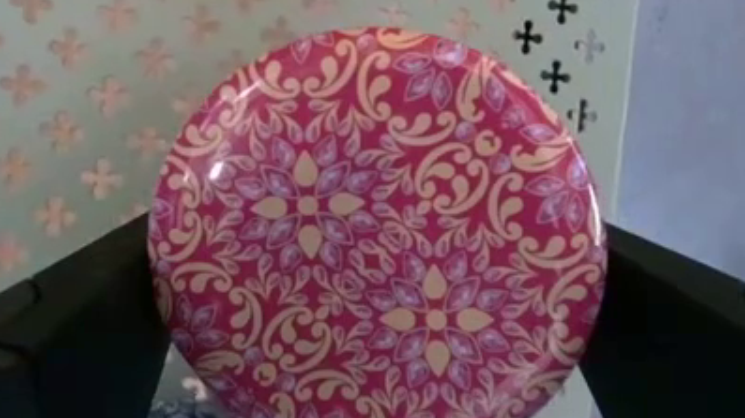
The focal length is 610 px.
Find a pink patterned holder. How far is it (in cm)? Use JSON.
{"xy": [378, 244], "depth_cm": 7.6}
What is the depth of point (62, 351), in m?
0.064
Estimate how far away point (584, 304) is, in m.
0.074
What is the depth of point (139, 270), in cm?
8.2
